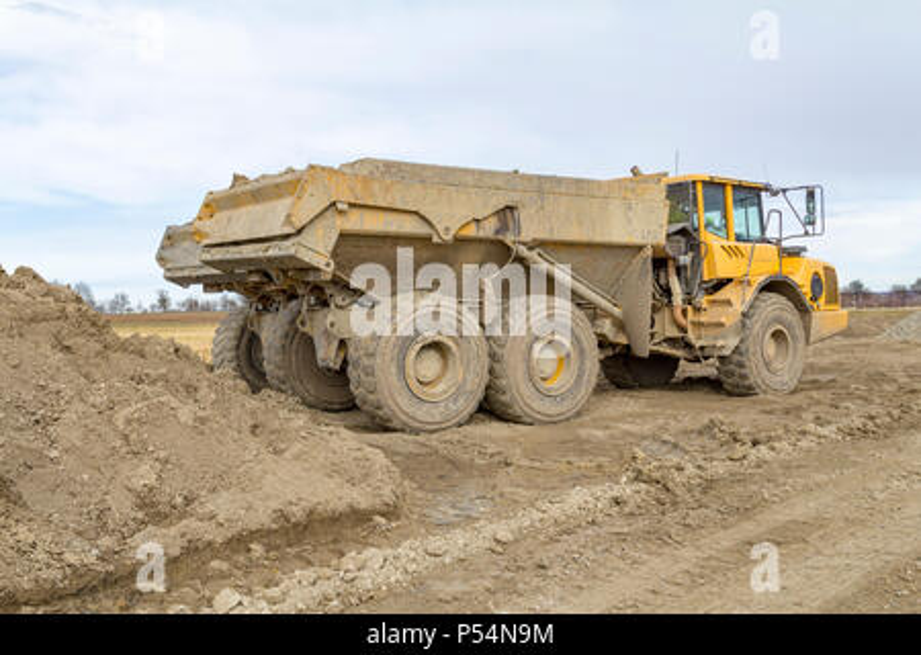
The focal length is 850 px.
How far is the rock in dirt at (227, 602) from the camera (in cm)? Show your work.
Endpoints: (211, 601), (244, 601)
True size ~ 14.3 cm
Apparent size = 244 - 211 = 33 px
Depth = focal length * true size / apparent size = 850 * 14.3 / 33 = 368.3 cm
